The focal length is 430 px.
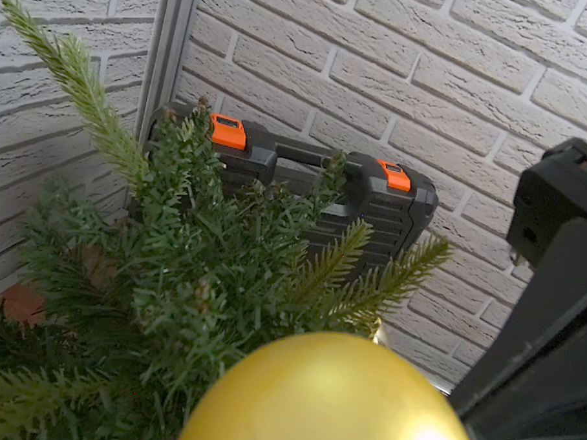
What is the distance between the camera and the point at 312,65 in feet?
2.17

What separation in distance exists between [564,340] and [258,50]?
63.5 cm

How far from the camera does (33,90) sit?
0.51 m

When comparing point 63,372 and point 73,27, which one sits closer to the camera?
point 63,372

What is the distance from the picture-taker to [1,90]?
0.47 m

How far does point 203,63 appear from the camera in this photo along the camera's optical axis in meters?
0.72

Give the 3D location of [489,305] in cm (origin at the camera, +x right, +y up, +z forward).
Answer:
(33.2, -13.4, 71.1)

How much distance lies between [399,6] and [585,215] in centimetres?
52.7

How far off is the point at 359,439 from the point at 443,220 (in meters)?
0.65

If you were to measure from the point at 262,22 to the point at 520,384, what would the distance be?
64.0cm

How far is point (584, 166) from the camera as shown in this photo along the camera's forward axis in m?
0.15

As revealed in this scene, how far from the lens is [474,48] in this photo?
1.879ft

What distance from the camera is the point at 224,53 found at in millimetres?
702

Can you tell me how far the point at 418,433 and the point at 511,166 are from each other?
2.059 ft

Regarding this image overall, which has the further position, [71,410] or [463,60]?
[463,60]

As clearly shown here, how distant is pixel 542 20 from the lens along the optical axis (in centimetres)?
53.3

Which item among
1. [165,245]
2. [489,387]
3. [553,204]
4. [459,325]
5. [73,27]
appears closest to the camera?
[489,387]

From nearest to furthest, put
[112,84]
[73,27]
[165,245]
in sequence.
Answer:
[165,245], [73,27], [112,84]

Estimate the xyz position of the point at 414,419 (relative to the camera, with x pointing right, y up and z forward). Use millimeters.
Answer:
(22, -33, 77)

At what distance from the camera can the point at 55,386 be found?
0.633 feet

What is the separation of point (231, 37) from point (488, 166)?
43.9cm

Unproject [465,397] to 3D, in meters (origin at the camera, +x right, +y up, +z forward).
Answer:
(0.053, -0.051, 0.132)

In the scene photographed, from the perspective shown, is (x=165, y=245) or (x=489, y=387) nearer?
(x=489, y=387)
